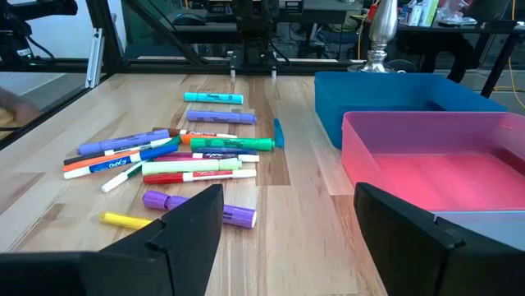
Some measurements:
With the red marker @ (179,177) and the pink tray @ (441,157) compared, the object at the greater distance from the fingertips is the pink tray.
depth from camera, the pink tray @ (441,157) vs the yellow marker @ (113,218): farther
To place the yellow marker @ (113,218) at the pink tray @ (441,157), the robot would have to move it horizontally to the right in the image.
Distance to the camera of the purple marker @ (210,116), compared with the yellow marker @ (113,218): farther.
Sliding the pink tray @ (441,157) over to the yellow marker @ (113,218) would move it in the image in this vertical direction: down.
